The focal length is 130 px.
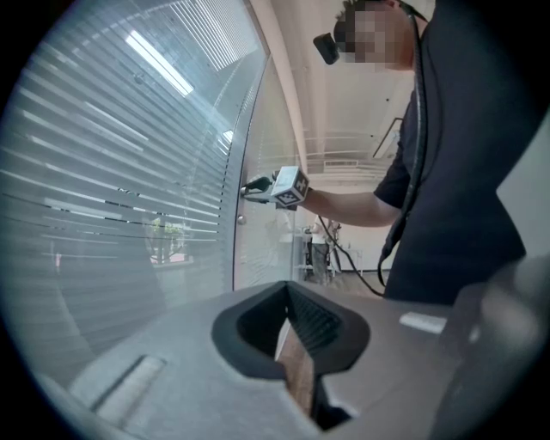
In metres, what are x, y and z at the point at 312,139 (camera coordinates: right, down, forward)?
(0.848, -1.916, 2.867)

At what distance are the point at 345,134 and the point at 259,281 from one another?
3380 millimetres

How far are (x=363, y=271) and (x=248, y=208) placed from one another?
143.54 inches

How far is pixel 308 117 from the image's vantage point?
226.2 cm

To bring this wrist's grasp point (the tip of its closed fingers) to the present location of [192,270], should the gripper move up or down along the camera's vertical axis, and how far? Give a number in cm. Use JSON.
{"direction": "down", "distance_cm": 6.9}

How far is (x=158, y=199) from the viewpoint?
18.7 cm

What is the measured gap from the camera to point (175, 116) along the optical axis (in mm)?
190

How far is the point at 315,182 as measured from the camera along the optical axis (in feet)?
12.38

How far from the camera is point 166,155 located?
19.2 centimetres

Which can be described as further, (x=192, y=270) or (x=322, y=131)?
(x=322, y=131)

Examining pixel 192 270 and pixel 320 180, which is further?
pixel 320 180

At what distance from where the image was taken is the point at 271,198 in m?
0.36

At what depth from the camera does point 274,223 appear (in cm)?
79.5

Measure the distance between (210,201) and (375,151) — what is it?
314.3 cm

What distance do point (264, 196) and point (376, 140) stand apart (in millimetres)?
3646

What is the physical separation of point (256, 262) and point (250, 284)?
0.308ft

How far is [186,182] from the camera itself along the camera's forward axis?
0.802 feet

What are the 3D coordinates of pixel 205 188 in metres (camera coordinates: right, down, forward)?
(-0.181, -0.072, 0.299)

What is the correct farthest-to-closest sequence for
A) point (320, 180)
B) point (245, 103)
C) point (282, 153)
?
1. point (320, 180)
2. point (282, 153)
3. point (245, 103)

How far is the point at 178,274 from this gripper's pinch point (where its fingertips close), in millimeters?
252

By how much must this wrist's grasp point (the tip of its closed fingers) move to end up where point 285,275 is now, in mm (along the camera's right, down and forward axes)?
(63, 471, 1002)

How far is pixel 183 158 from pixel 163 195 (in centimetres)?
9.4

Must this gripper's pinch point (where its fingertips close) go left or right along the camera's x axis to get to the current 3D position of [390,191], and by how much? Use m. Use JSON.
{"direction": "right", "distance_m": 0.301}

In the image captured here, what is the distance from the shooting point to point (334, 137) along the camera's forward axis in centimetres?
268.3

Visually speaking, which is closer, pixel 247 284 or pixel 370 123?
pixel 247 284

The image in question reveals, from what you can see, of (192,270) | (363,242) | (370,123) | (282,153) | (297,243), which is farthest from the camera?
(363,242)

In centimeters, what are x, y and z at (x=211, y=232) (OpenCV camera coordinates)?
(-17.4, 4.0, 32.0)
